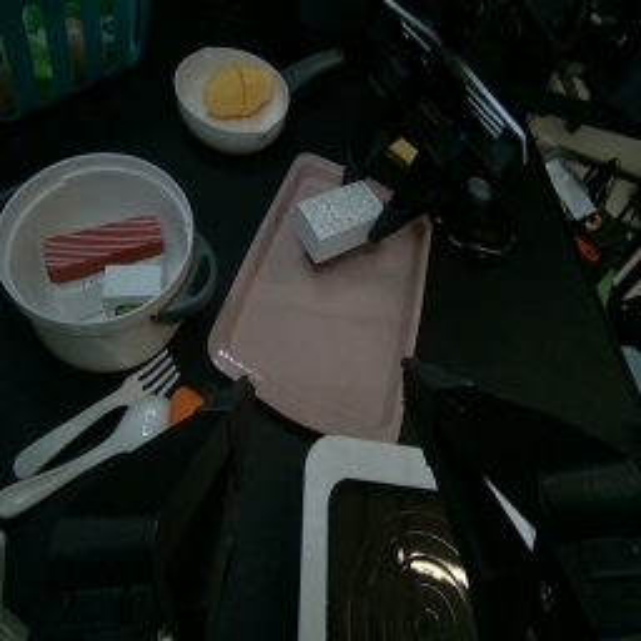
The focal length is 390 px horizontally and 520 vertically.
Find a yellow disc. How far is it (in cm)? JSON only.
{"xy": [231, 93], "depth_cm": 44.9}
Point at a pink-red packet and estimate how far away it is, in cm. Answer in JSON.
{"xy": [101, 246], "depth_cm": 29.5}
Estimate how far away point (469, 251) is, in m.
0.44
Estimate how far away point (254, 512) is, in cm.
26.3
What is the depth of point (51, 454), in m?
0.25
